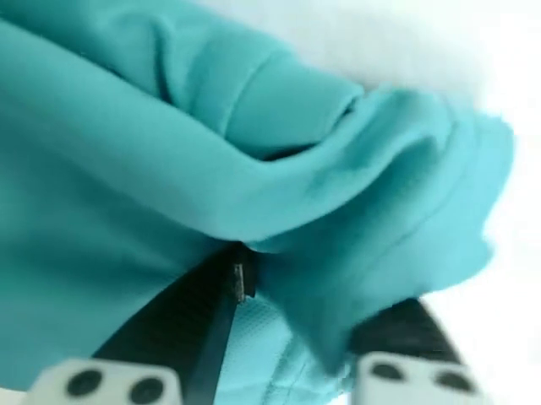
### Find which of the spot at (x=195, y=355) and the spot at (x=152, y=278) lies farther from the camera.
spot at (x=152, y=278)

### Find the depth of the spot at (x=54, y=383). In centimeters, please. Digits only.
6.9

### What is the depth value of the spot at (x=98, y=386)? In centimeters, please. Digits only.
7.1

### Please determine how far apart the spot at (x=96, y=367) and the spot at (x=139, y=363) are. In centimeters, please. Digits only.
0.8

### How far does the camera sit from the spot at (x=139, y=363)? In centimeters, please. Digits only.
7.9

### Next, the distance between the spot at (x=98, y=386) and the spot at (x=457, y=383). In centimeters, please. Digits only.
6.9

